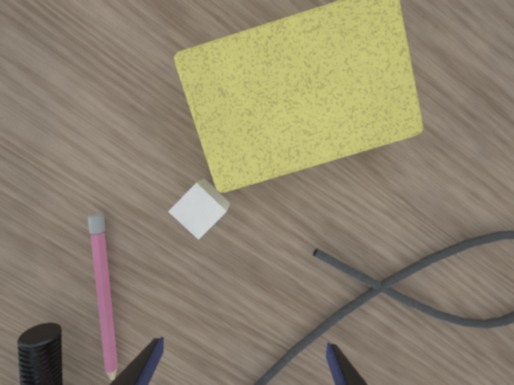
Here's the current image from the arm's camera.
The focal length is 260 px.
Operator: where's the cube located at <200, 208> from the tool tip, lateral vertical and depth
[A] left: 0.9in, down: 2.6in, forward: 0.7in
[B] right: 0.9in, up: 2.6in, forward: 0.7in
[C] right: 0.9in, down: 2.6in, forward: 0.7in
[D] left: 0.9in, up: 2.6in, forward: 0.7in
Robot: [D] left: 0.9in, up: 2.6in, forward: 0.7in
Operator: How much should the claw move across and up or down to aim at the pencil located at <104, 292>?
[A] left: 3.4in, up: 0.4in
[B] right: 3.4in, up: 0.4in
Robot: [A] left: 3.4in, up: 0.4in
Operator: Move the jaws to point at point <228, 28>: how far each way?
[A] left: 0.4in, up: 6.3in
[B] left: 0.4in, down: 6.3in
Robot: [A] left: 0.4in, up: 6.3in
